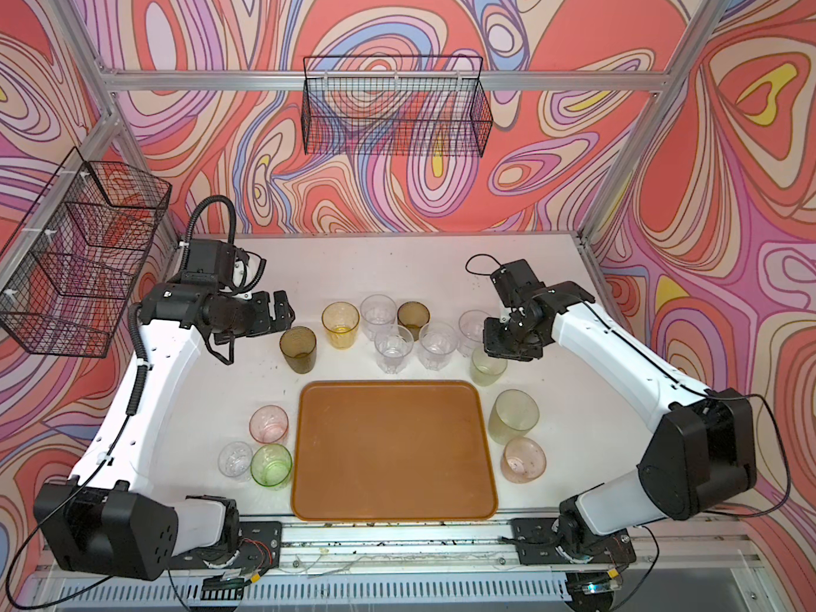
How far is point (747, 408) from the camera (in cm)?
44.0
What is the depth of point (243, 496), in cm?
82.2
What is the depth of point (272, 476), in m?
0.83
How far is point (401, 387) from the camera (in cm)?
94.0
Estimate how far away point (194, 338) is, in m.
0.50
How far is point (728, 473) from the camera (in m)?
0.45
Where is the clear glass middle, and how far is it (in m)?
(438, 341), 0.969 m
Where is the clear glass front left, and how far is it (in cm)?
(392, 342), 97.8 cm
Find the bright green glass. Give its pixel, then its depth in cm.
(270, 466), 83.4 cm
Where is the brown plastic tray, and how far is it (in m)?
(368, 450), 0.855 m
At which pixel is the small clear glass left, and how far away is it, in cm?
(235, 458), 81.6 cm
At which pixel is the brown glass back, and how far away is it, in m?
(414, 315), 0.993 m
